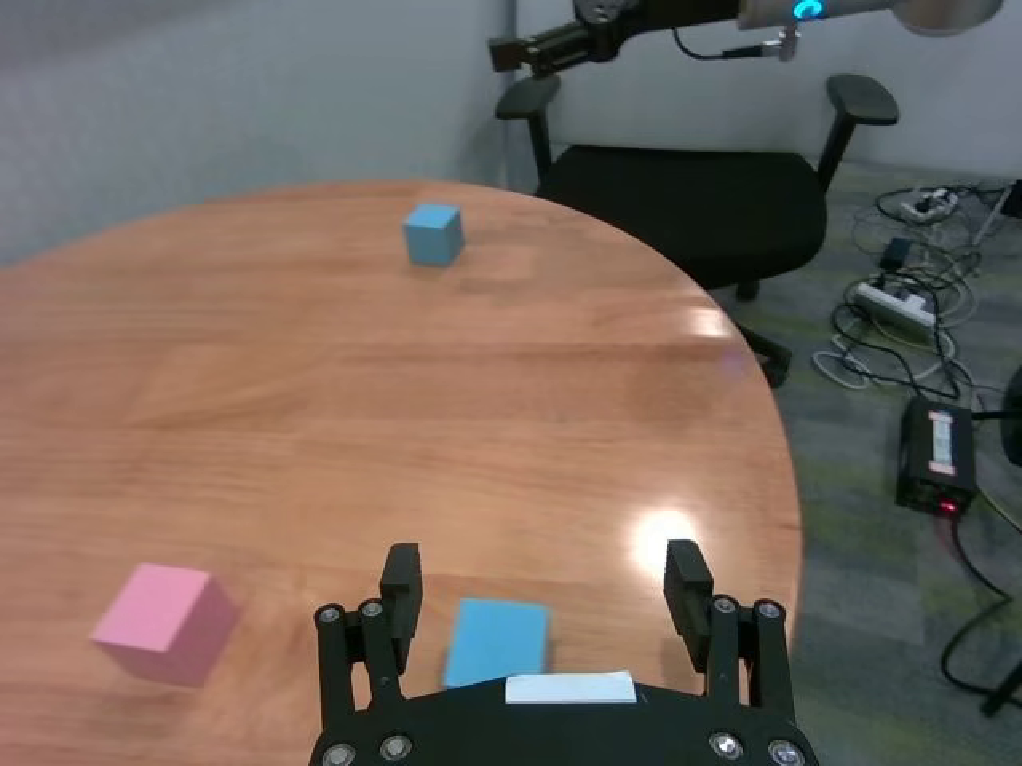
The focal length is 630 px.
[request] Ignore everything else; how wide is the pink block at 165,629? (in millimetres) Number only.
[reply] 42
